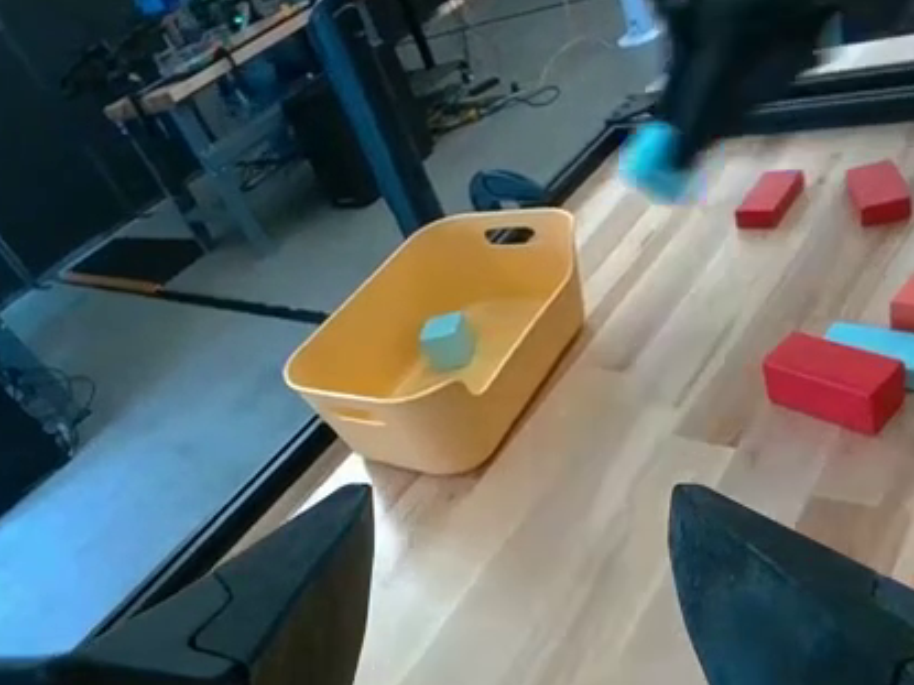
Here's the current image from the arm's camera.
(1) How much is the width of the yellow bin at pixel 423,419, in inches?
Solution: about 8.5 inches
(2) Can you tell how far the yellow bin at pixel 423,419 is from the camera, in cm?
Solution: about 41.0 centimetres
